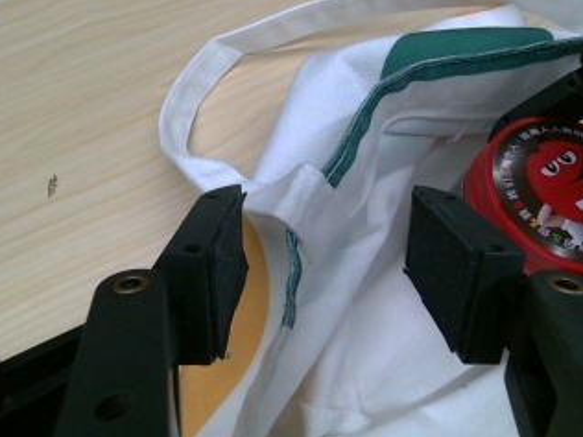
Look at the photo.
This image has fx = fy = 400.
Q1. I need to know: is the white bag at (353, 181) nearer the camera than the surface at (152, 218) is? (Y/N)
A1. Y

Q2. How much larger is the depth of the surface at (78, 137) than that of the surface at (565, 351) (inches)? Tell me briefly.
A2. The gap is 8.5 in.

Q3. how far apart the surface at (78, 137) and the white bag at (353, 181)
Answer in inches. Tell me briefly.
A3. Just about 8.3 in.

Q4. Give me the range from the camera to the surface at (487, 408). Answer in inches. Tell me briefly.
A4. I'd say 7.0 in.

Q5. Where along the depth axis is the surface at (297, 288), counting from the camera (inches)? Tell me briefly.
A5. Looks like 5.6 in.

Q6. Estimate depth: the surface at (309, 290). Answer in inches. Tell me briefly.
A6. About 6.3 in from the camera.

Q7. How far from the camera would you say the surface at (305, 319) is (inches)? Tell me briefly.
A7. 6.2 in, roughly.

